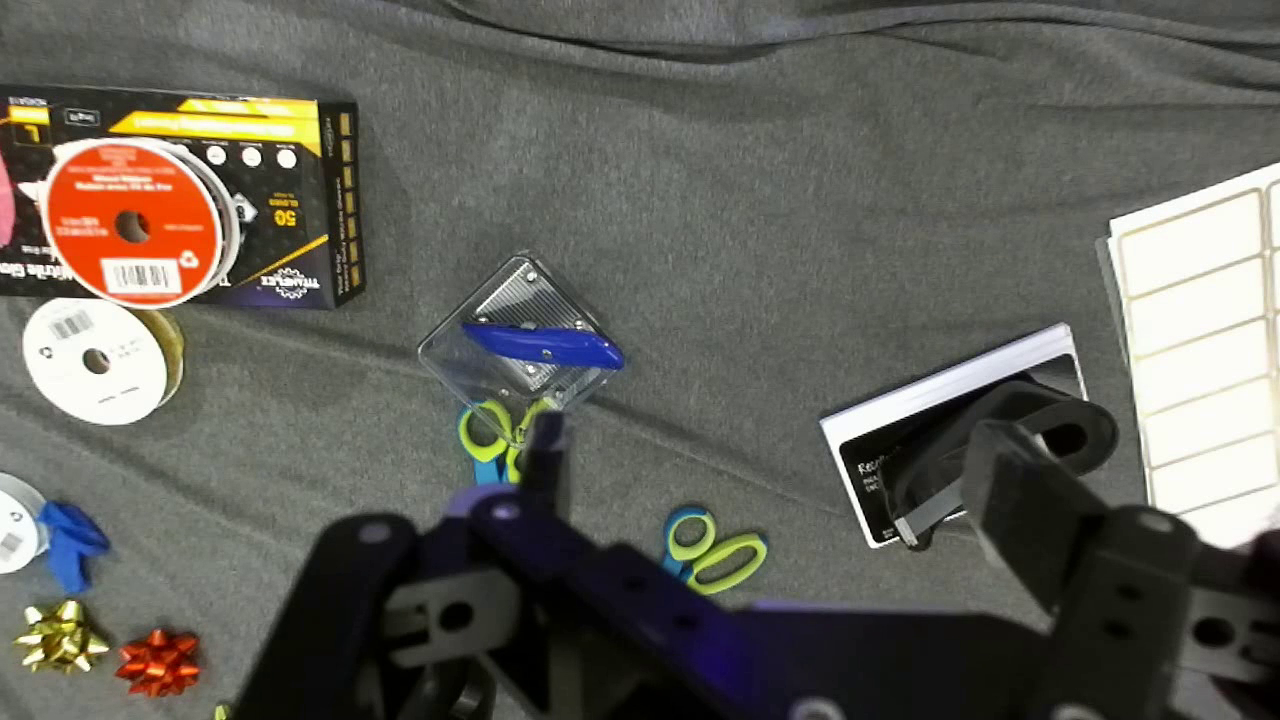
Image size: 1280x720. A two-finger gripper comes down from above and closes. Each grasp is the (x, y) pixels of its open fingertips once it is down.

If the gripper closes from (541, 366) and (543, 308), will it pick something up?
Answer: Yes

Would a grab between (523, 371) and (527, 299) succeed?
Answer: Yes

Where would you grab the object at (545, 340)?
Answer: [[528, 378], [533, 293]]

